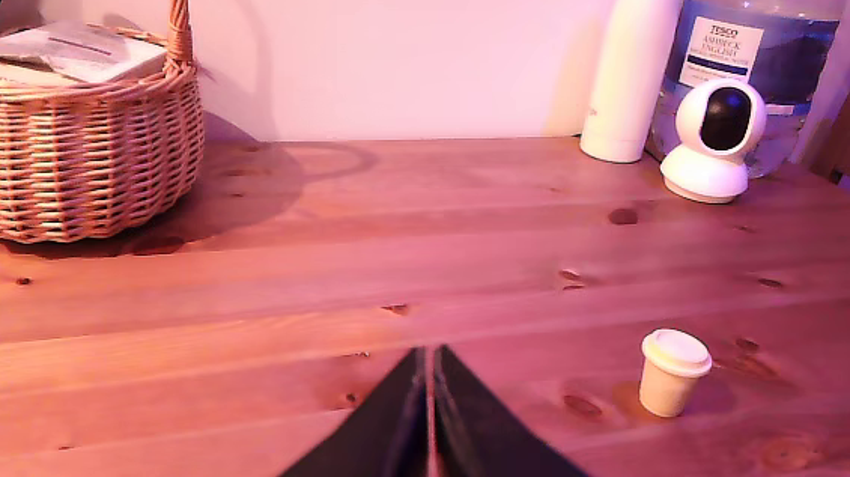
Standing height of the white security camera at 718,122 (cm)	11
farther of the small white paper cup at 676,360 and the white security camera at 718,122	white security camera
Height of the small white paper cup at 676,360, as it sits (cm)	4
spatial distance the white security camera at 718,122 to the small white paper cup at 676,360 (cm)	33
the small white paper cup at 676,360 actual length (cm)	5
